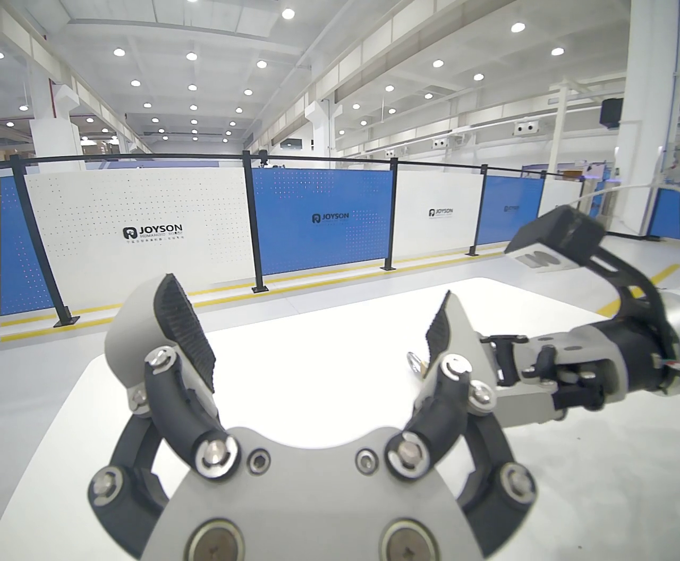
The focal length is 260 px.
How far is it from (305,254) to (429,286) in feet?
3.995

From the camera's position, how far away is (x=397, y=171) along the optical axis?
2.600 meters

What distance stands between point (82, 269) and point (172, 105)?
7.528m

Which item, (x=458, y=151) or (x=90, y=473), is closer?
(x=90, y=473)

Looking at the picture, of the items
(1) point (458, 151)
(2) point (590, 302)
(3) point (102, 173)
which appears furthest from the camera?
(1) point (458, 151)

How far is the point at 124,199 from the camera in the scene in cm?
173.4

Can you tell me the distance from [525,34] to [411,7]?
1990 millimetres

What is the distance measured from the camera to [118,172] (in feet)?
5.489

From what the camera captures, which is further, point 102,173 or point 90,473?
point 102,173

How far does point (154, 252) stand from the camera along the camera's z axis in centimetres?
192.5

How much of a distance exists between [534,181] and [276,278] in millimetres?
4002

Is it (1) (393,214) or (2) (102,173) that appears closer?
(2) (102,173)

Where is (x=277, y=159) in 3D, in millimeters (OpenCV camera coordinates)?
(-371, -1045, 2129)

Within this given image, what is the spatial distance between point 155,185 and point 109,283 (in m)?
0.821

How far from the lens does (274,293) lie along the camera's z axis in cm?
223.3

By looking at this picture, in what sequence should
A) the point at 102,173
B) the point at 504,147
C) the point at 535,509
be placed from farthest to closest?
the point at 504,147 > the point at 102,173 > the point at 535,509

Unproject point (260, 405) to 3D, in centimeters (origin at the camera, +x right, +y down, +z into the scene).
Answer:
(-8.0, 16.0, 33.0)

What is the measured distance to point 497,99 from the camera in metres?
5.292

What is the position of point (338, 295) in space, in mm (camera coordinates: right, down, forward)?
(145, 103, 2215)

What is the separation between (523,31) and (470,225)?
3.723 metres

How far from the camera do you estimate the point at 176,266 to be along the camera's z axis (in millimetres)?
2022

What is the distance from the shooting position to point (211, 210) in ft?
6.541

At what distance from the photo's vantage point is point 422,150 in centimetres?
680.7
